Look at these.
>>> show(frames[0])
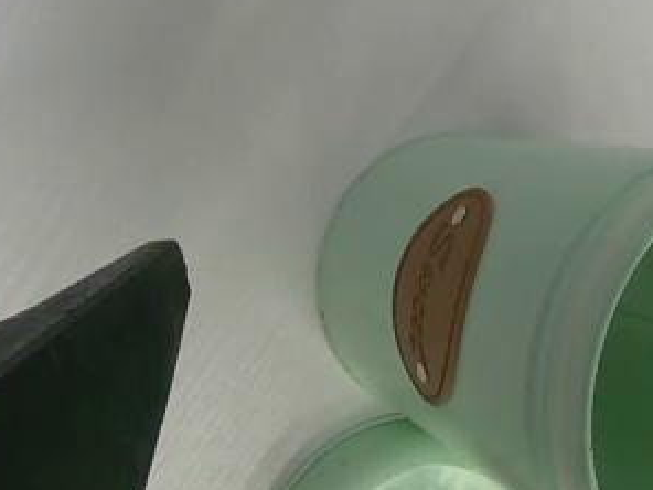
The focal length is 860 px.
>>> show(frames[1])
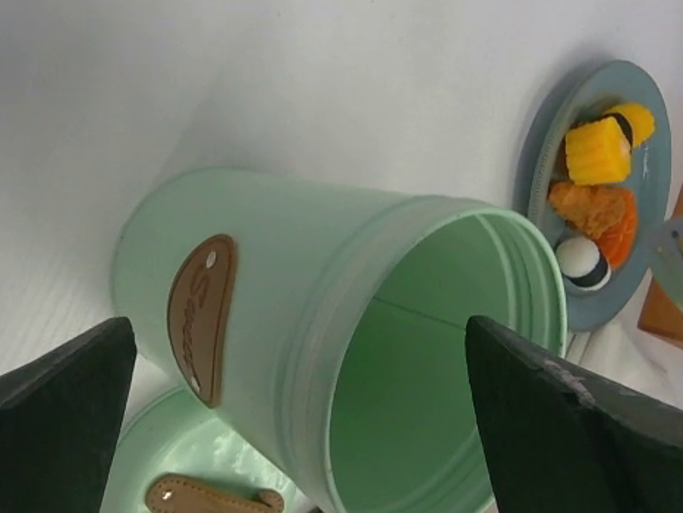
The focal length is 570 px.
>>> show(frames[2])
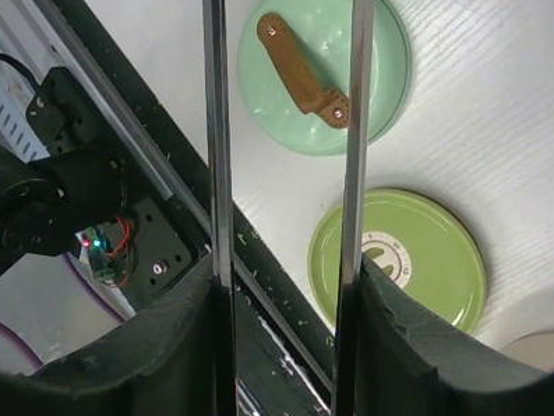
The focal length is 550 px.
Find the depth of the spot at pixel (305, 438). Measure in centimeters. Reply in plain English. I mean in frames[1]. 14.3 centimeters.
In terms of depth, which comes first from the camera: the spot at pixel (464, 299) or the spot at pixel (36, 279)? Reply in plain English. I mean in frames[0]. The spot at pixel (464, 299).
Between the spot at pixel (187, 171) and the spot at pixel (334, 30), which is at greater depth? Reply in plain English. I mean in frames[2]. That would be the spot at pixel (187, 171).
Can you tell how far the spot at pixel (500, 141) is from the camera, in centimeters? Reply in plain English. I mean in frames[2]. It's roughly 29.5 centimeters from the lens.
